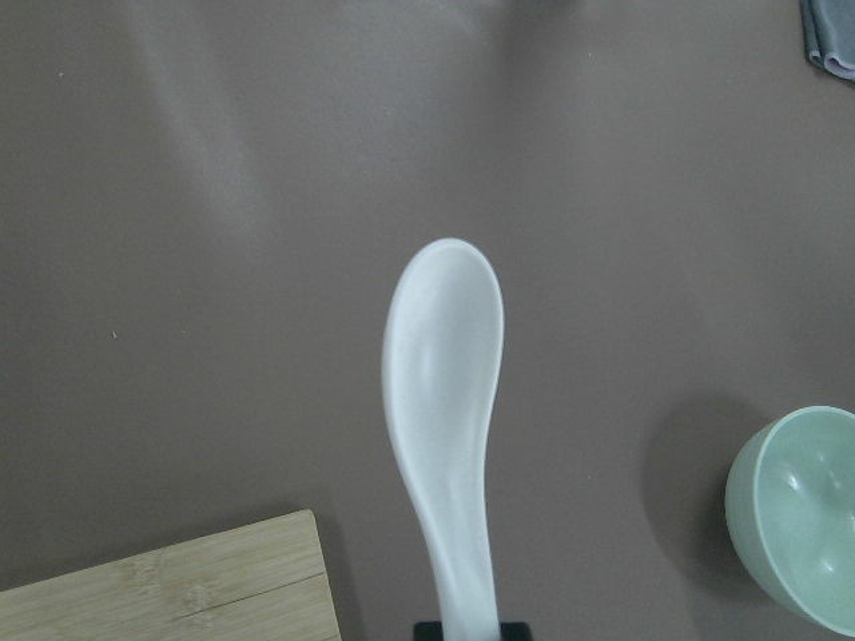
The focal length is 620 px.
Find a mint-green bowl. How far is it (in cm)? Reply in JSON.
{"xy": [791, 481], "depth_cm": 42.5}
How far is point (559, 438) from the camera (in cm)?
40.2
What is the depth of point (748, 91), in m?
0.560
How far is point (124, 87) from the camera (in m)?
0.396
